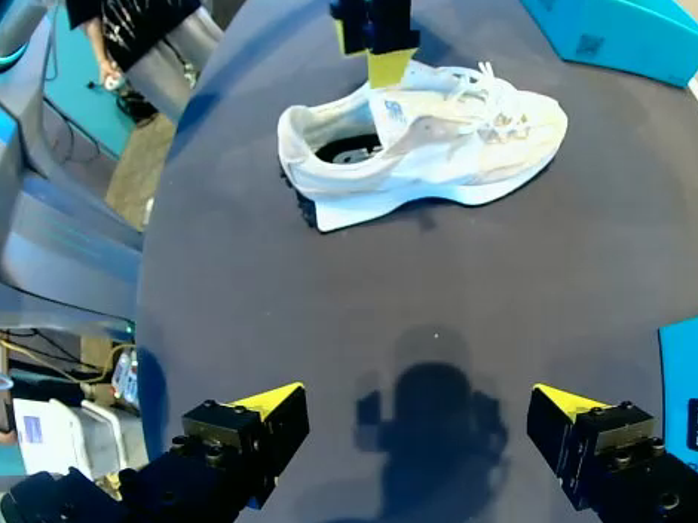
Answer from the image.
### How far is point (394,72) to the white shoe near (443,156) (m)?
0.081

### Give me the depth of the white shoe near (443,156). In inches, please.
9.2

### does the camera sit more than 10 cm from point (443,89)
yes

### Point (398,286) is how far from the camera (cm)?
28.6

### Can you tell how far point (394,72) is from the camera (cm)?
21.3

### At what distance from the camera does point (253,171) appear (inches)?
14.7

